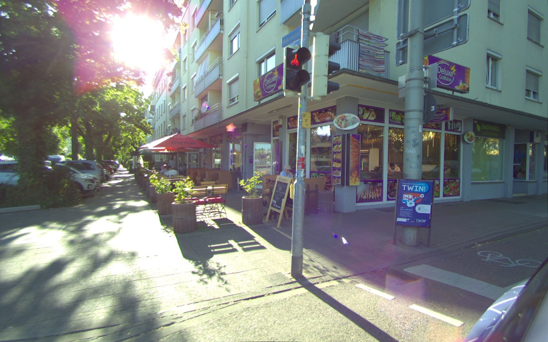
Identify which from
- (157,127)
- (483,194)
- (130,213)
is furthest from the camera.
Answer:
(157,127)

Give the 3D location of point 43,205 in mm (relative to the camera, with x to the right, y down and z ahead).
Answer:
(-7104, 1147, 8871)

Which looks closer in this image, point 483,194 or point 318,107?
point 318,107

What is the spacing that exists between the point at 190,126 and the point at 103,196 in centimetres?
1376

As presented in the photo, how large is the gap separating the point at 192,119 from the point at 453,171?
20.6m

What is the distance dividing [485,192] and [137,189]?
53.1 feet

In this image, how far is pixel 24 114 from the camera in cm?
844

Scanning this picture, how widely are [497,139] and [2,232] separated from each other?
58.3 feet

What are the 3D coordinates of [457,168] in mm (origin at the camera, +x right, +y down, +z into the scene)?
(7184, 37, 10884)

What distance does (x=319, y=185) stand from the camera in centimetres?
863

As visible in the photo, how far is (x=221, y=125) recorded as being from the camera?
48.4 feet

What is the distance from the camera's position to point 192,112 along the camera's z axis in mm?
25281

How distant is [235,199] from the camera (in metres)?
10.9

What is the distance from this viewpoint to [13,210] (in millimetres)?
8319

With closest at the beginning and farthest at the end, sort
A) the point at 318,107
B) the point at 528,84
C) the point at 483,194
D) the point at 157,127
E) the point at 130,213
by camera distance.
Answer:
1. the point at 130,213
2. the point at 318,107
3. the point at 483,194
4. the point at 528,84
5. the point at 157,127

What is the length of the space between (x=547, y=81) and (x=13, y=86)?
71.4 feet

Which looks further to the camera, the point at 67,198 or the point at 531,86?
the point at 531,86

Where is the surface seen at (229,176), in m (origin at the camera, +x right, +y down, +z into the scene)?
(-2.08, 0.43, 14.59)

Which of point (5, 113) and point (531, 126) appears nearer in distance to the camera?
point (5, 113)

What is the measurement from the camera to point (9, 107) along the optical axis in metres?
7.94

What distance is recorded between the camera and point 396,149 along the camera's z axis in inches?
2070

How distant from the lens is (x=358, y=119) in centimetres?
771

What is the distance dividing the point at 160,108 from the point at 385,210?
43.1 metres
